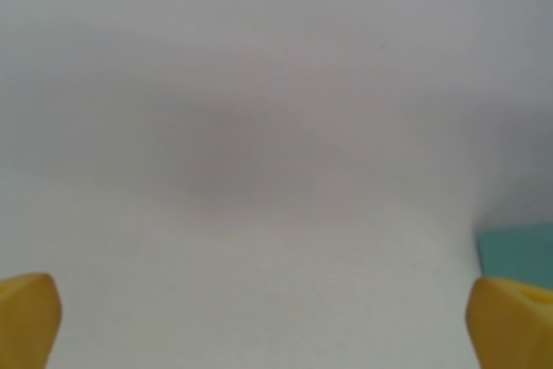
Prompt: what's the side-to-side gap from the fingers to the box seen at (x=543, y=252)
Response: right by 18.5 cm

